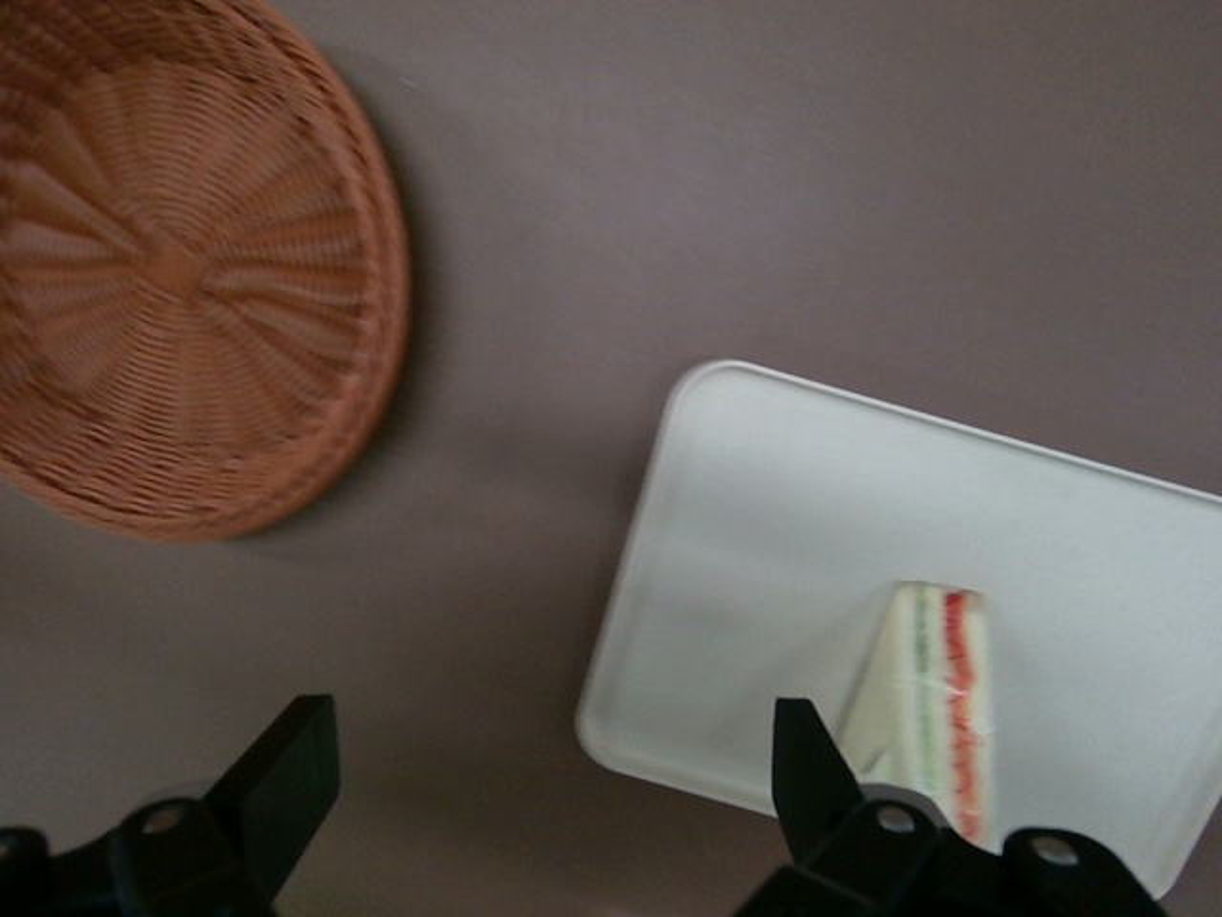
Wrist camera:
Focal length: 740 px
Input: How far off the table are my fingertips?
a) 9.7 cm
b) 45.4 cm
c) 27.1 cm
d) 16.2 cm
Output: c
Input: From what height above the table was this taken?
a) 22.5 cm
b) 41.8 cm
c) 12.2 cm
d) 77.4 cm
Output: b
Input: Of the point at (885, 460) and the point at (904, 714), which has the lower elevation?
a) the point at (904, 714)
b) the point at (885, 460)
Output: b
